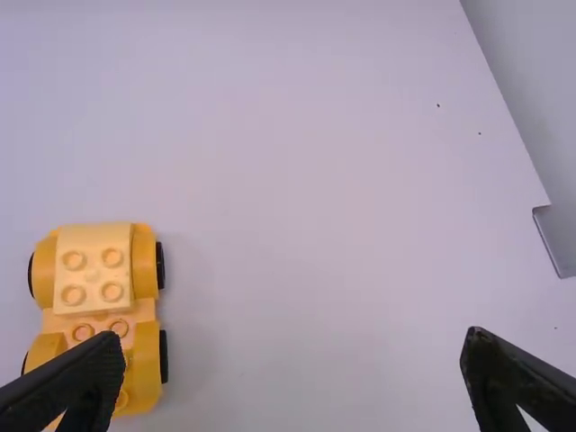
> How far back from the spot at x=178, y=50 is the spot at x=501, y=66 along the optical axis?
119 mm
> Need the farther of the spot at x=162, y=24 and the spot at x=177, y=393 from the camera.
the spot at x=162, y=24
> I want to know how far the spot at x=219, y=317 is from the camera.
210 mm
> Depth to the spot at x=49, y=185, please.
206 mm
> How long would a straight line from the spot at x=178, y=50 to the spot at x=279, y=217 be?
148 mm
